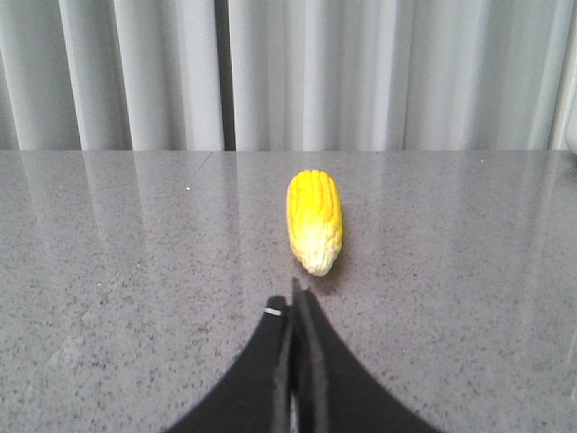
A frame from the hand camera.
Distance between the spot at (125, 113) and the spot at (134, 71) please
[inches] Return JSON. Answer: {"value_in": 3.1}
From this vantage point, how far off is the spot at (134, 71) (inches)? Return JSON. Answer: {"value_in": 28.0}
Straight-line distance, the spot at (320, 334) to the spot at (245, 355) (inches)? Return JSON. Answer: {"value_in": 0.6}
The spot at (274, 329) vs the spot at (516, 286): is the first one farther from the camera? Return JSON. Answer: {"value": false}
Which of these is closer to the viewer: the spot at (320, 334) or the spot at (125, 113)? Return JSON. Answer: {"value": "spot at (320, 334)"}
